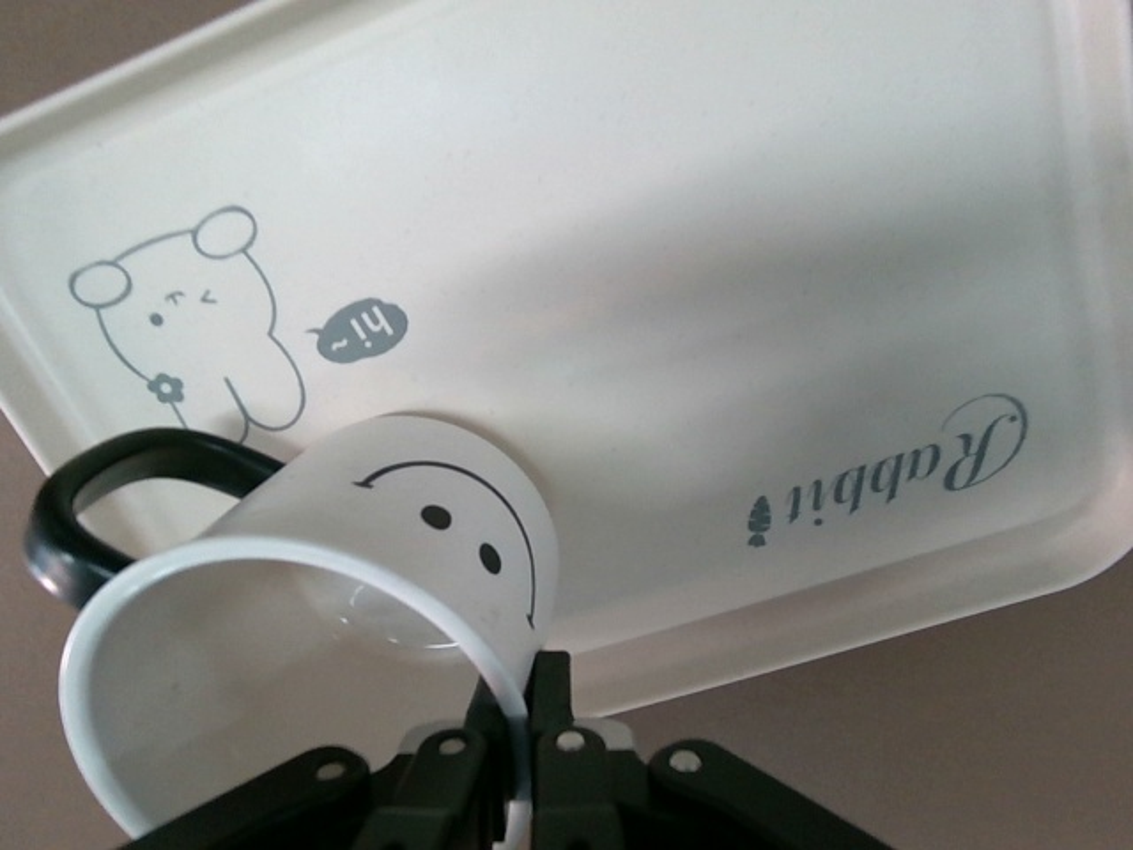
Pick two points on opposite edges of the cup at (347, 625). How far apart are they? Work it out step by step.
Actual span ≈ 9.5 cm
Opposite edges: (75, 625), (547, 625)
Apparent span = 547 − 75 = 472 px
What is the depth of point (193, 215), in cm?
18.7
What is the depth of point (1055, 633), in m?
0.222
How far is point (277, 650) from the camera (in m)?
0.191
